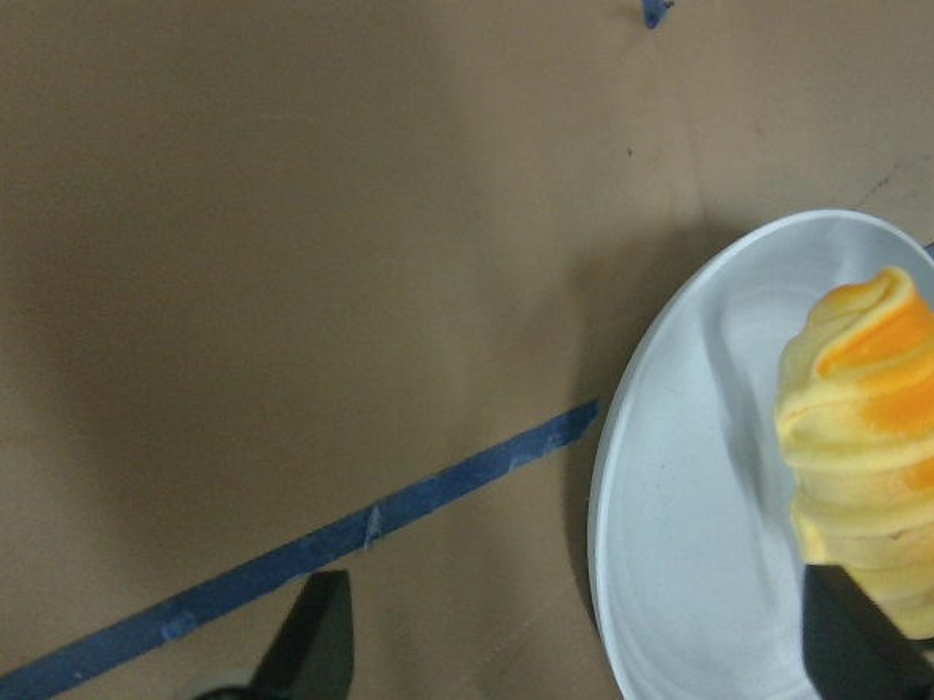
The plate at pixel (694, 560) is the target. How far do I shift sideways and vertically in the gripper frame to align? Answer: 5.0 centimetres right, 3.7 centimetres down
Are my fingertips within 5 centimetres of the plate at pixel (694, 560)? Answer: no
